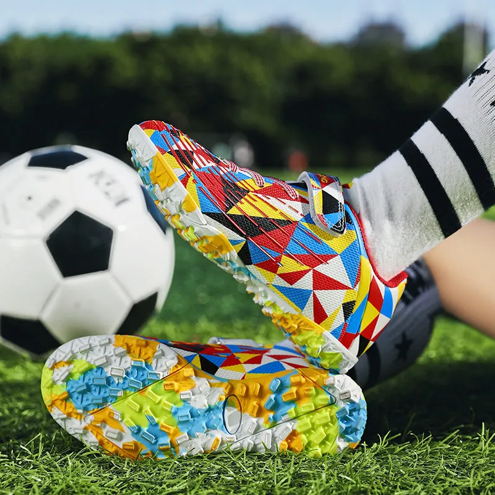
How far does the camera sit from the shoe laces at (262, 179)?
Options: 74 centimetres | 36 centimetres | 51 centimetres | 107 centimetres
74 centimetres
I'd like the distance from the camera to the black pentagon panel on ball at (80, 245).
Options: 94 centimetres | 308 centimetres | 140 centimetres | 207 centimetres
94 centimetres
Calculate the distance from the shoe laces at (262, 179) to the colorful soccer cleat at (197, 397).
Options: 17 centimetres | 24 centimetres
17 centimetres
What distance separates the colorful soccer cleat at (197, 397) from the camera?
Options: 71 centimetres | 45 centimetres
71 centimetres
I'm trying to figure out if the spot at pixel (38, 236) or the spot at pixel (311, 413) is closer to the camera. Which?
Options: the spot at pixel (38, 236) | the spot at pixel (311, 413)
the spot at pixel (311, 413)
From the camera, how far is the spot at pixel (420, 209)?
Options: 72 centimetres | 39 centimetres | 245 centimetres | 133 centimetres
72 centimetres
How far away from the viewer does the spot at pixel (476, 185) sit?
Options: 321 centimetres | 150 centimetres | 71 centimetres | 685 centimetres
71 centimetres
